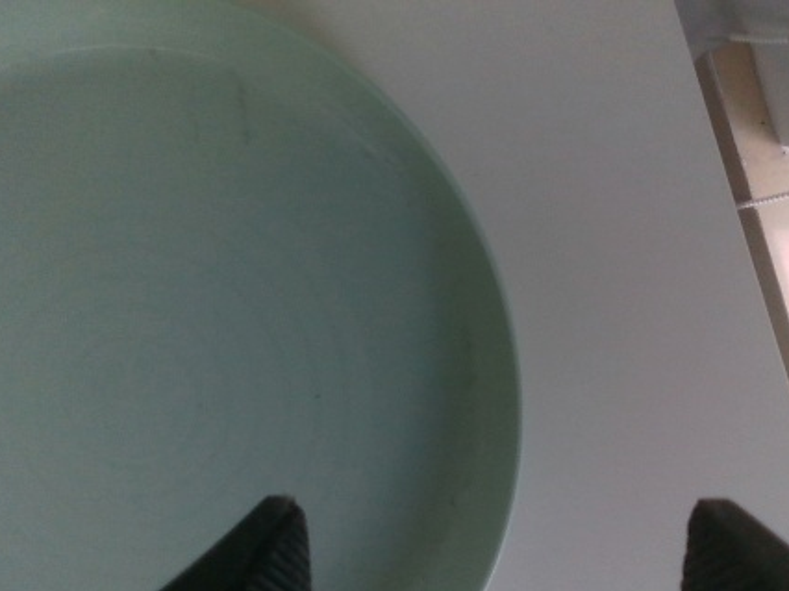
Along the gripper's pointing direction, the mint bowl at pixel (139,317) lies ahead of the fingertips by 9 centimetres.
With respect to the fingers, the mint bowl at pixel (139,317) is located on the left.
